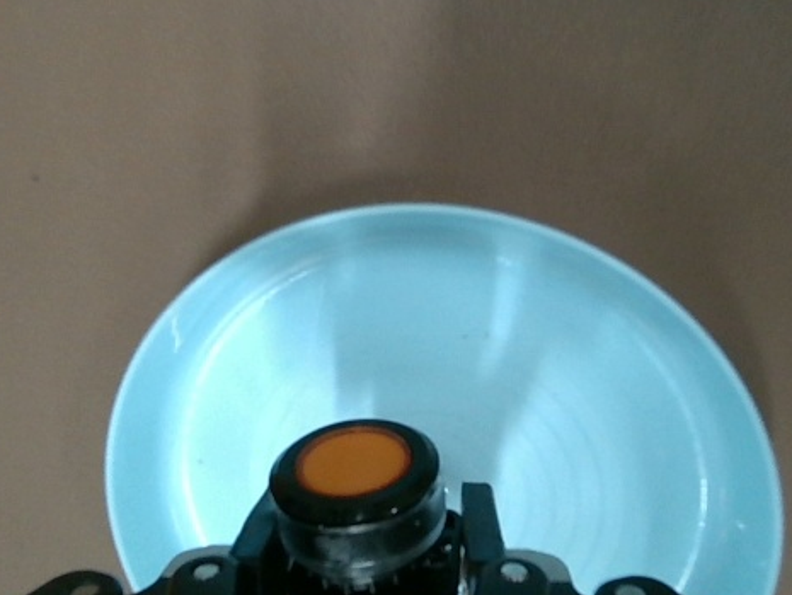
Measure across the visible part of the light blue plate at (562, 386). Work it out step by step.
Real size ≈ 16.8 cm
Edges: (125, 381), (767, 440)
Apparent size = √((767 − 125)² + (440 − 381)²) = 645 px
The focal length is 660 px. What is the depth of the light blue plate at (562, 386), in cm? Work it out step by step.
Distance = focal length × real size / apparent size = 660 × 16.8 / 645 = 17.2 cm
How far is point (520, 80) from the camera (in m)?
0.162
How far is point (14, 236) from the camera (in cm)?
19.2
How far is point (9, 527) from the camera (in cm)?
22.3
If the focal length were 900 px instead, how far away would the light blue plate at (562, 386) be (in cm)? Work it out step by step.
Distance = focal length × real size / apparent size = 900 × 16.8 / 645 = 23.4 cm
